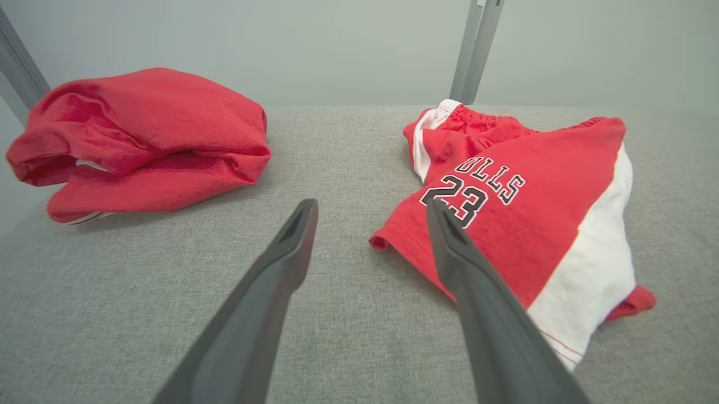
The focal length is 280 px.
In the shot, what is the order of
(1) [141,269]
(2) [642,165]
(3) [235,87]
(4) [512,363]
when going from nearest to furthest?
(4) [512,363] → (1) [141,269] → (2) [642,165] → (3) [235,87]

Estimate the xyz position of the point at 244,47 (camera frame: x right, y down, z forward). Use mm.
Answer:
(-252, -320, 597)

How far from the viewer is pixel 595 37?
24.56 inches

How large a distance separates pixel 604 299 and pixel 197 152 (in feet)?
0.93

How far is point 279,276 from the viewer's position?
0.240 ft

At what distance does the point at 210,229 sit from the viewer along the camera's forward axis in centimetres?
21.3

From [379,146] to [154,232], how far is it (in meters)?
0.22

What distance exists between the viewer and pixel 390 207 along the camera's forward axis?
230mm

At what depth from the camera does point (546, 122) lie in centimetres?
36.6

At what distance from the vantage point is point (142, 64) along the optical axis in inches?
23.52

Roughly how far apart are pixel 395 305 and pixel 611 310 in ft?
0.38

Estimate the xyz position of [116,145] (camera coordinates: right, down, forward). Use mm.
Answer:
(-180, -35, 197)

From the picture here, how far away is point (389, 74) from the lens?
2.155ft

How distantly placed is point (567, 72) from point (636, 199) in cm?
60.0

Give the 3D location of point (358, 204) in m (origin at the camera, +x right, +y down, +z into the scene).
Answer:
(0.000, 0.010, 0.232)

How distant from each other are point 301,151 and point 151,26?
547 millimetres

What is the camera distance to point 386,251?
0.651 ft

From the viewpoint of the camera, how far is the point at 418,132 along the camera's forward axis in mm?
258

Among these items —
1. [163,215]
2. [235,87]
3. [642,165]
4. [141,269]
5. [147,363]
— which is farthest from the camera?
[235,87]

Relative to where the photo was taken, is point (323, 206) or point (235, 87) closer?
point (323, 206)

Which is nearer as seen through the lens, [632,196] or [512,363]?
[512,363]

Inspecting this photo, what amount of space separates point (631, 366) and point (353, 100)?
0.66 m

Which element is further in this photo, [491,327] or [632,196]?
[632,196]
